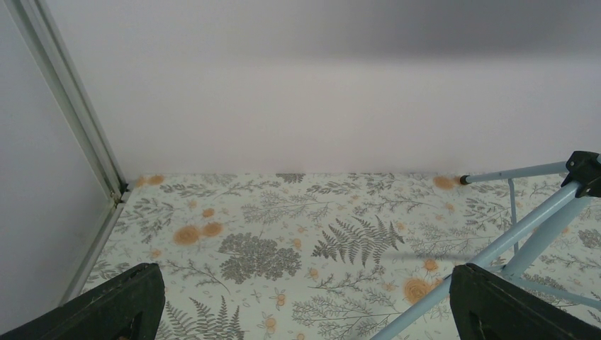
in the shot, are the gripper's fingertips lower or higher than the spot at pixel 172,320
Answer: higher
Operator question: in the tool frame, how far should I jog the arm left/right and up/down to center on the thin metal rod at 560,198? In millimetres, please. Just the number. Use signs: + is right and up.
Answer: 242, -76
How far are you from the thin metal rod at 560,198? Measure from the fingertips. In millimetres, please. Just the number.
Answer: 313
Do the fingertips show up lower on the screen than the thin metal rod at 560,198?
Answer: yes
